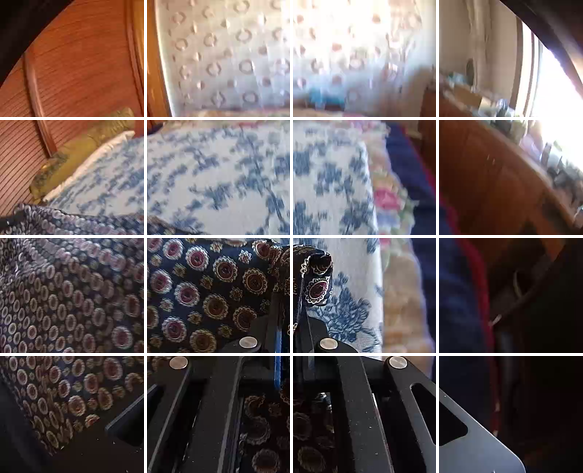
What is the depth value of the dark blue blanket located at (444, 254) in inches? approx. 18.3 inches
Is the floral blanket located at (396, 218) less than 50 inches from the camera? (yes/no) yes
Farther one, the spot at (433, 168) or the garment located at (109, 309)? the spot at (433, 168)
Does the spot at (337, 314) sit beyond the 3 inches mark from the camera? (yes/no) yes
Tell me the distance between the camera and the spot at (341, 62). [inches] approx. 53.9 inches
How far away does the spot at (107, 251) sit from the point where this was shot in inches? approx. 5.7 inches
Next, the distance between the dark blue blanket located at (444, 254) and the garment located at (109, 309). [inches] approx. 24.9 inches
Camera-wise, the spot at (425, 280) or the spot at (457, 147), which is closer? the spot at (425, 280)
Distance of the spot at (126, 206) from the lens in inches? approx. 8.6 inches
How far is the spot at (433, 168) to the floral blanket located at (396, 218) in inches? approx. 50.2 inches
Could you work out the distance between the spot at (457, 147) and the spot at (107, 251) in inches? approx. 65.7 inches
